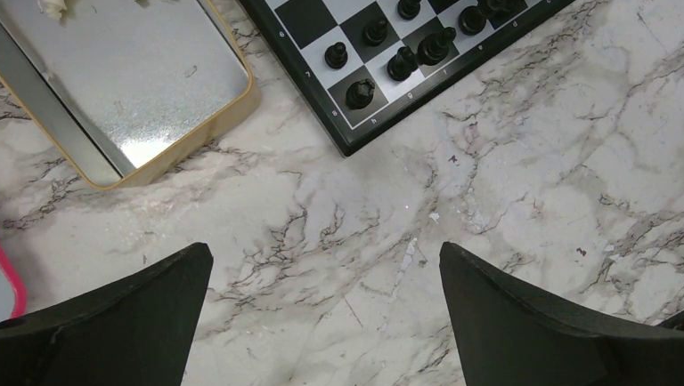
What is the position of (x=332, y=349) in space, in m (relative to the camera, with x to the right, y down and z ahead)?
(-0.007, 0.122, 0.296)

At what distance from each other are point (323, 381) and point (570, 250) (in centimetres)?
22.8

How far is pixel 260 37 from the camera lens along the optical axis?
277mm

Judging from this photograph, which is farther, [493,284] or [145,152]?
[145,152]

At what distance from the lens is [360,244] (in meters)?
0.29

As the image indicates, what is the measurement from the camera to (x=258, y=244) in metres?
0.28

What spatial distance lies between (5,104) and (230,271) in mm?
188

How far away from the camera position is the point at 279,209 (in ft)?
0.94

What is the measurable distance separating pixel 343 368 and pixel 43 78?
0.30m

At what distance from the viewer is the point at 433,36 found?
26.6 centimetres

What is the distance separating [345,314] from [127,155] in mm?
195

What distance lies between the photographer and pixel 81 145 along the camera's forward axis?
25.8cm

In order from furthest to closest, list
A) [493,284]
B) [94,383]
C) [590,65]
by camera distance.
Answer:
[590,65] > [493,284] > [94,383]

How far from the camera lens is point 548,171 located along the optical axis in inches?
12.21

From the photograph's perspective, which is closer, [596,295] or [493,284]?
[493,284]

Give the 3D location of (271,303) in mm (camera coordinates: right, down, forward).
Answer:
(-53, 83, 288)

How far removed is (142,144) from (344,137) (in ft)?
0.46

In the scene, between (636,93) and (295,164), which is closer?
(295,164)

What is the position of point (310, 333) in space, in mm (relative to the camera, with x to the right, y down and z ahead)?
(-24, 108, 293)

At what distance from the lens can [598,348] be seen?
0.189 ft

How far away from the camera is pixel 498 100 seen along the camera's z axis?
30.2 cm

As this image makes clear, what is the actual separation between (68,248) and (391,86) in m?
0.26

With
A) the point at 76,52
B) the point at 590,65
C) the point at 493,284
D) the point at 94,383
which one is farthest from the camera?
the point at 590,65
